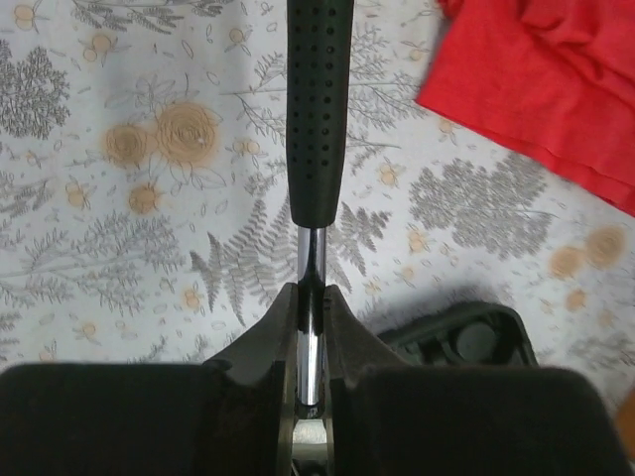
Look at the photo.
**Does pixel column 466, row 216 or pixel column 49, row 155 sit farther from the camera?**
pixel column 466, row 216

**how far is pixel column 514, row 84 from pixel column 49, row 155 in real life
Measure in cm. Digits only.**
33.9

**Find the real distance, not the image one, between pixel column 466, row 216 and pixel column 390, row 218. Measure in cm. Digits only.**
6.5

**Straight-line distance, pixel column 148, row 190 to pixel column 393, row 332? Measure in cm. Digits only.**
21.6

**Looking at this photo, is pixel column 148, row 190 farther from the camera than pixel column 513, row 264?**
no

